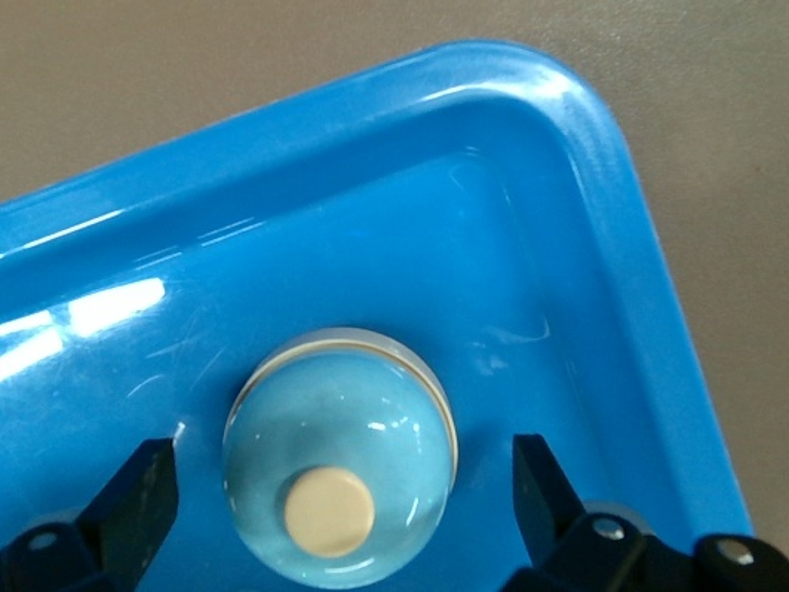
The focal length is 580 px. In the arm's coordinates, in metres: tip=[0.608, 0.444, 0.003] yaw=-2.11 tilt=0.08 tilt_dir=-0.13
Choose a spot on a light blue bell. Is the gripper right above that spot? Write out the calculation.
Light blue bell: pixel (349, 414)
Going straight down, the gripper lands at: (343, 447)
Error right in the picture ≈ 0.003 m
Error up in the picture ≈ 0.020 m
Picture right, in the arm's axes = (cos(yaw), sin(yaw)) = (cos(-2.11), sin(-2.11)) = (-0.513, -0.858)
Picture up, in the arm's axes = (-sin(yaw), cos(yaw)) = (0.858, -0.513)
Move = error right × picture right + error up × picture up = 0.003 × (-0.513, -0.858) + 0.020 × (0.858, -0.513) = (0.016, -0.013) m
New position = tip + move = (0.608, 0.444) + (0.016, -0.013) = (0.624, 0.431) m
Length of the move = √(0.016² + (-0.013)²) = 0.021 m
Lined up (within 0.02 m)? 0.021 ≥ 0.02, so no
